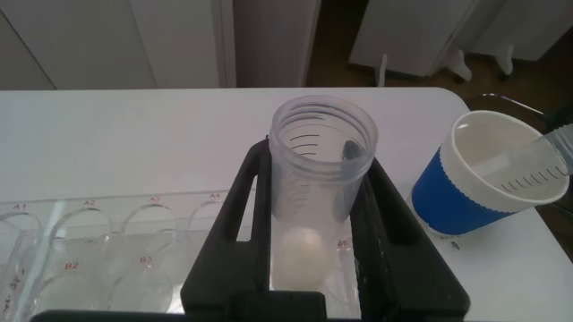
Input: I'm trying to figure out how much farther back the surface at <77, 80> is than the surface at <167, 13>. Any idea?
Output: 31.3 cm
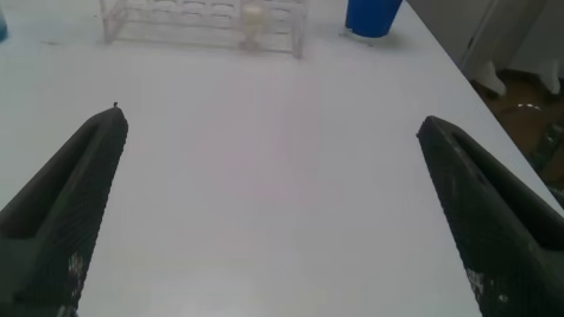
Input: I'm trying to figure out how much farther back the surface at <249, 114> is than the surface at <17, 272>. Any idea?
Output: 31.3 cm
